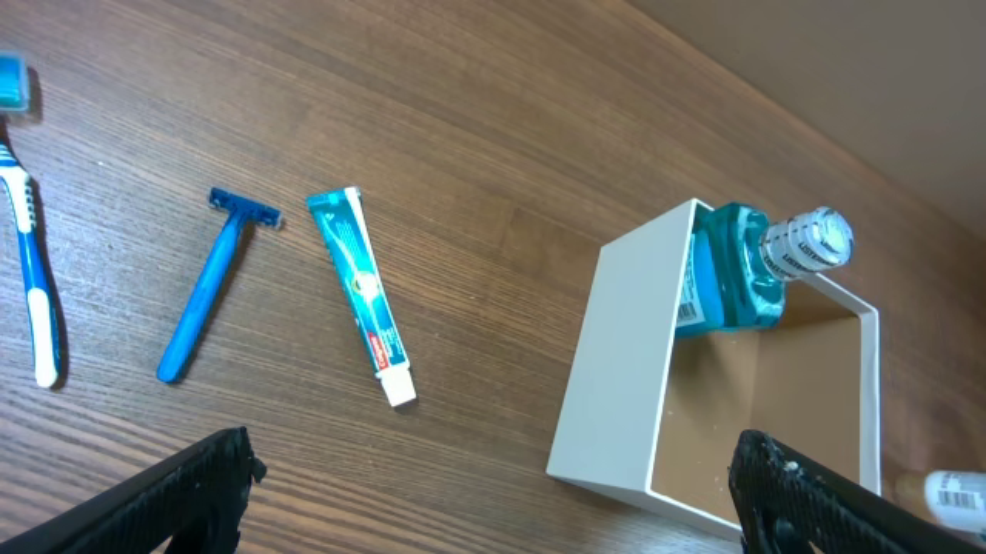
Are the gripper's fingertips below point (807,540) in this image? no
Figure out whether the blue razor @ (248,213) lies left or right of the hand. left
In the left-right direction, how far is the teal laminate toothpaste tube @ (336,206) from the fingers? 10.1 cm left
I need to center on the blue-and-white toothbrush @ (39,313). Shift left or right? left
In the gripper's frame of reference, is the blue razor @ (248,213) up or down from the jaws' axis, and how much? 2.3 cm down
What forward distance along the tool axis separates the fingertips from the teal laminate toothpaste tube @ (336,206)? around 23.7 cm
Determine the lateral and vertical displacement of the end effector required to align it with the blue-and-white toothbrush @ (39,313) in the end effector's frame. 22.5 cm left / 5.1 cm down
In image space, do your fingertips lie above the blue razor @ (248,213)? no
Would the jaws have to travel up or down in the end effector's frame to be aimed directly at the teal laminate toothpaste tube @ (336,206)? down
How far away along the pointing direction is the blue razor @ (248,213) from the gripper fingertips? around 21.2 cm
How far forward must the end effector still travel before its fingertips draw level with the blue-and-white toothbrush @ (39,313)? around 14.1 cm
